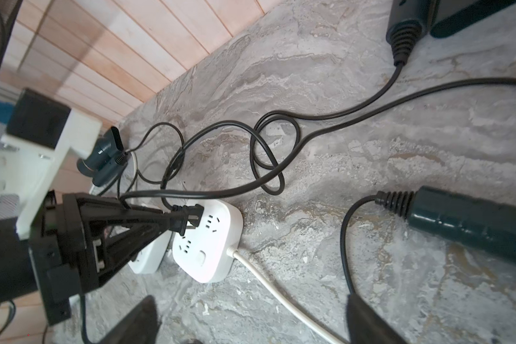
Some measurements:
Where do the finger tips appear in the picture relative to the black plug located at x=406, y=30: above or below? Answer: below
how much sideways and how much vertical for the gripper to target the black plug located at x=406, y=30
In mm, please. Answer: 141 to the right / 118 up
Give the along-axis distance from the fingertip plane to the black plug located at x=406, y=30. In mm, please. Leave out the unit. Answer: 178
